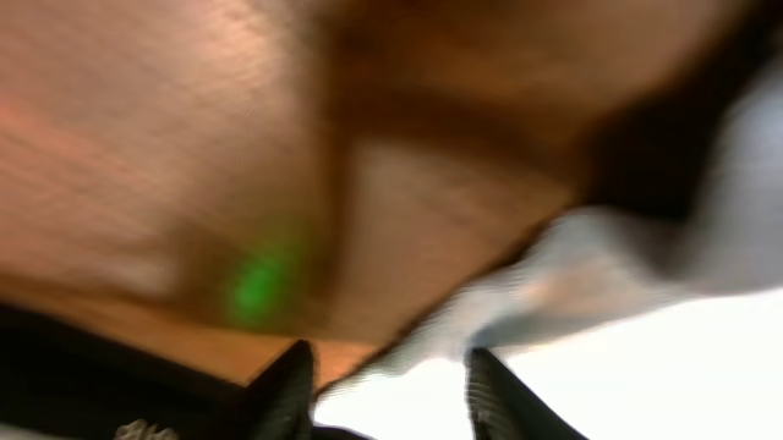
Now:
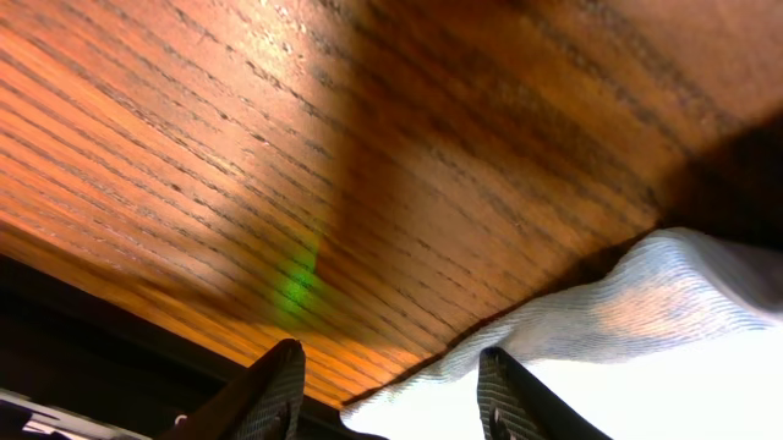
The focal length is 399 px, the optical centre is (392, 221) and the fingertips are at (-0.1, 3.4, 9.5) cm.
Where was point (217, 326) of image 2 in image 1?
[163, 332]
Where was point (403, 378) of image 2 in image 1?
[358, 369]
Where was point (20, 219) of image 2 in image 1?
out of view
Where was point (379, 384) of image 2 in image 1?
[340, 376]
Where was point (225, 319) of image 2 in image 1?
[170, 324]
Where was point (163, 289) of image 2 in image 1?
[91, 294]
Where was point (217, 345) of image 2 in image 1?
[167, 351]
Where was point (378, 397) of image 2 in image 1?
[339, 391]
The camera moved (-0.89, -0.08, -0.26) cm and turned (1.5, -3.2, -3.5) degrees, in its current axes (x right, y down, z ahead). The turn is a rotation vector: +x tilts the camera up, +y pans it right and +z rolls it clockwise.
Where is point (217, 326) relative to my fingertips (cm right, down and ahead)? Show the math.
In image 1: (163, 332)
Lens distortion: small
Corrected for the turn = (163, 332) rotated by (-1.5, 3.2, 3.5) degrees = (184, 327)
Shift in x = 184 - 217 = -33 px
Pixels from centre = 184 - 392 = -208 px
Depth = (focal length · move right - pixels from centre · move ahead) / shift = (399 · (-0.89) - (-208) · (-0.26)) / (-33) = (-355.11 - 54.08) / (-33) = -409.19 / (-33) = 12.4 cm
Right of the camera = (x - centre x) · depth / focal length = (217 - 392) · 12.4 / 399 = -5.4 cm
Down from the camera = (y - centre y) · depth / focal length = (326 - 221) · 12.4 / 399 = 3.3 cm
Offset = (right, down, depth) - fingertips = (-5.4, 3.3, 12.4) - (-0.1, 3.4, 9.5) = (-5.3, -0.1, 2.9) cm
Would the fingertips close on that exact spot? no
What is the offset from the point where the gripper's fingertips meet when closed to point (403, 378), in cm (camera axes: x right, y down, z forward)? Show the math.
In image 1: (358, 369)
Lens distortion: small
Corrected for the turn = (358, 369) rotated by (-1.5, 3.2, 3.5) degrees = (371, 379)
Shift in x = 371 - 403 = -32 px
Pixels from centre = 371 - 392 = -21 px
Depth = (focal length · move right - pixels from centre · move ahead) / shift = (399 · (-0.89) - (-21) · (-0.26)) / (-32) = (-355.11 - 5.46) / (-32) = -360.57 / (-32) = 11.3 cm
Right of the camera = (x - centre x) · depth / focal length = (403 - 392) · 11.3 / 399 = 0.3 cm
Down from the camera = (y - centre y) · depth / focal length = (378 - 221) · 11.3 / 399 = 4.4 cm
Offset = (right, down, depth) - fingertips = (0.3, 4.4, 11.3) - (-0.1, 3.4, 9.5) = (0.4, 1.0, 1.8) cm
Would the fingertips close on that exact spot? maybe
